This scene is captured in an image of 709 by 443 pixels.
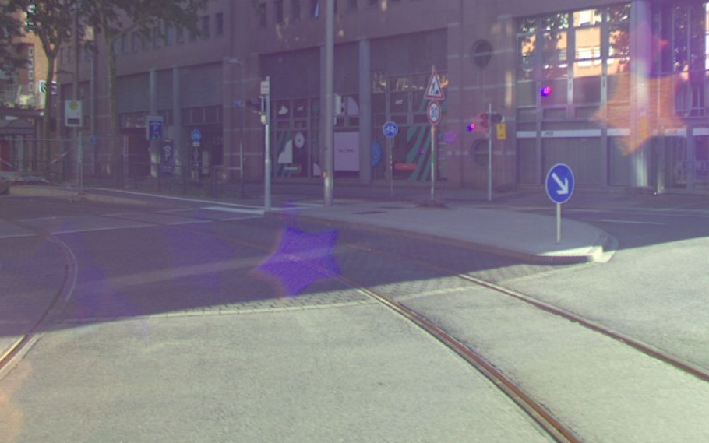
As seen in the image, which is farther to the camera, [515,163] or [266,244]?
[515,163]

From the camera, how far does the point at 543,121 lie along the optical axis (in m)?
30.2

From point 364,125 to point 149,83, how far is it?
19700mm

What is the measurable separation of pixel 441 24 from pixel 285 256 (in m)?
24.5

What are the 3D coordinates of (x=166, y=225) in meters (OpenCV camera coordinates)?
(-3.57, 0.06, 15.01)

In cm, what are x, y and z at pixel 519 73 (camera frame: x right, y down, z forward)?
(667, -579, 3077)

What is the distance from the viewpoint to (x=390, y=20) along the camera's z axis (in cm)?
3492

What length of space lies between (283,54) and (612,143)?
63.1ft

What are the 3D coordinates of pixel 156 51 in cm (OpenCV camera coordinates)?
(-1270, -1060, 4957)

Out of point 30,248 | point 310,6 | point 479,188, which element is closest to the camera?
point 30,248

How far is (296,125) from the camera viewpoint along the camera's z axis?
1603 inches

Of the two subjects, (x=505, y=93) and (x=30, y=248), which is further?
(x=505, y=93)

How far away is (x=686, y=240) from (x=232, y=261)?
6.94m

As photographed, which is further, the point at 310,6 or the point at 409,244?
the point at 310,6

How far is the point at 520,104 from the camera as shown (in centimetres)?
3056

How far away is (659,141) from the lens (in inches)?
1089

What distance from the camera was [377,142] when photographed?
36.6 metres

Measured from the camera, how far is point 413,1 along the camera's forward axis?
33.9m

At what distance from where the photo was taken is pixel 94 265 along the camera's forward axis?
1003 centimetres

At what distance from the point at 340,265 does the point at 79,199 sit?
49.5ft

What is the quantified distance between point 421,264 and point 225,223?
6484 mm

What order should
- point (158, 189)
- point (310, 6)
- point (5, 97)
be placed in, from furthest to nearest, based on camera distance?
point (5, 97) → point (310, 6) → point (158, 189)

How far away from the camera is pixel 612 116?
92.7ft
